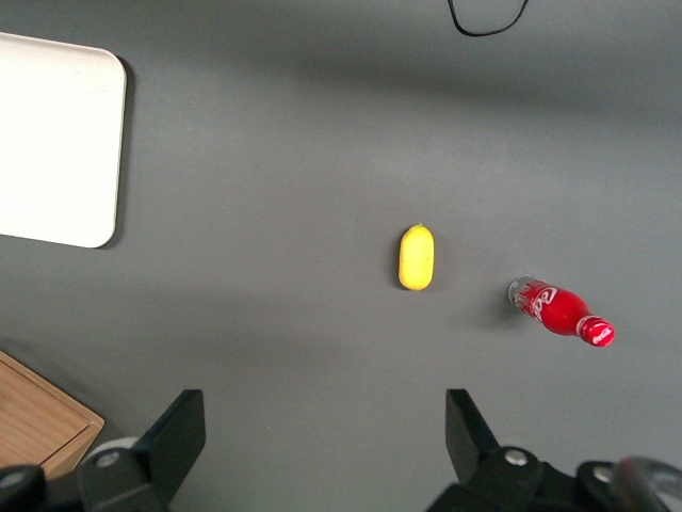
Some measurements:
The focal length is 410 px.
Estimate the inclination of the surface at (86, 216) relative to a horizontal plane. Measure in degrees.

0

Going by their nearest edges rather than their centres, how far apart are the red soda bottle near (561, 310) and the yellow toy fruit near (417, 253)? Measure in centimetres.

12

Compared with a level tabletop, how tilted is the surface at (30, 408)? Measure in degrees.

80

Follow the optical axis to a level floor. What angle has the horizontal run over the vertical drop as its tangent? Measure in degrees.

8

